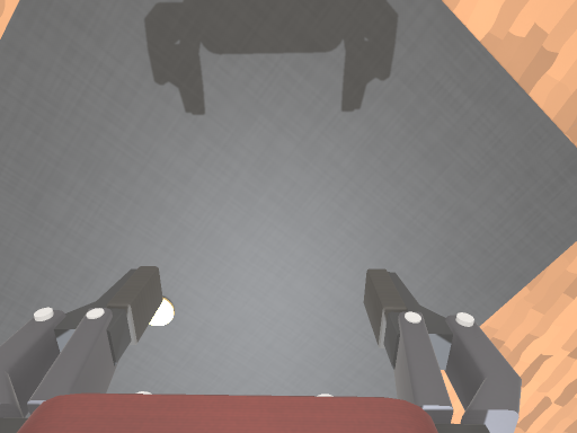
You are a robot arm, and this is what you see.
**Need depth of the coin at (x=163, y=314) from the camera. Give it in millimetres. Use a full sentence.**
In this image, the depth of the coin at (x=163, y=314) is roughly 253 mm.

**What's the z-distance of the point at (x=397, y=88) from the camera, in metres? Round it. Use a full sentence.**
The point at (x=397, y=88) is at a depth of 0.21 m.

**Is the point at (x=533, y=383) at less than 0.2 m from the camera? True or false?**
False.

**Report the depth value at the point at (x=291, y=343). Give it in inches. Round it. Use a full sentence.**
The point at (x=291, y=343) has a depth from the camera of 11 in.

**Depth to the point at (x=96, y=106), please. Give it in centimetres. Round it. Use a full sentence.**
In camera coordinates, the point at (x=96, y=106) has a depth of 20 cm.

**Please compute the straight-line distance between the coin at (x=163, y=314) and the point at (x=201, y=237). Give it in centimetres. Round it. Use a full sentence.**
Measured in 3D, the distance from the coin at (x=163, y=314) to the point at (x=201, y=237) is 7 cm.

